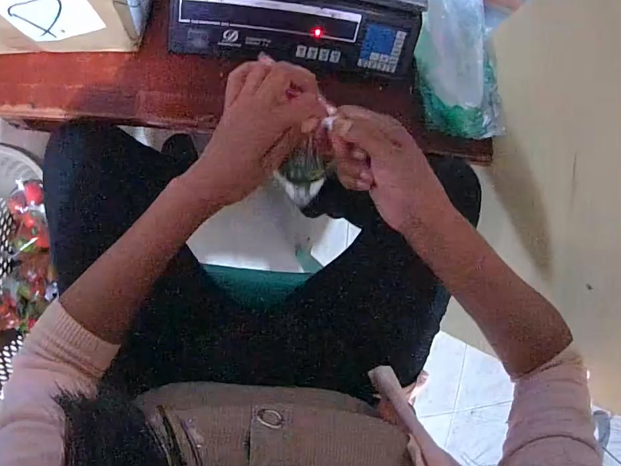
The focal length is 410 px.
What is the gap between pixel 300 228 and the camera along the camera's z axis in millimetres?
973

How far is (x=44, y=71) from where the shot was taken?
0.467 metres

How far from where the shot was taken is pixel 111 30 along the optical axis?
1.361 ft

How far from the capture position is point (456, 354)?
109.5 cm

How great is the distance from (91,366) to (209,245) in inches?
25.14

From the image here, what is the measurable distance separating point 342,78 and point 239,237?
1.673 feet

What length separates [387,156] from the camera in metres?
0.328

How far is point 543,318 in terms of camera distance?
1.116 feet

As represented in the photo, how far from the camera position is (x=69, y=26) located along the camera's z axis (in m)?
0.382

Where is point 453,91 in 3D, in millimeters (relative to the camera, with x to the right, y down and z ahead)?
(227, -212, 584)

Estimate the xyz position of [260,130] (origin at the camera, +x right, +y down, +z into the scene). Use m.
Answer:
(-0.042, -0.086, 0.337)

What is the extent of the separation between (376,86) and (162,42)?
31.7 cm

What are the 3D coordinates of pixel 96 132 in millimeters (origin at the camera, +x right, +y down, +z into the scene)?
(-288, -130, 489)

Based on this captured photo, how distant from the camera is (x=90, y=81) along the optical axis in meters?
0.484

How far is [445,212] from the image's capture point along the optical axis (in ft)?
1.080

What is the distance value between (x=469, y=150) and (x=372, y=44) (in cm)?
23.2
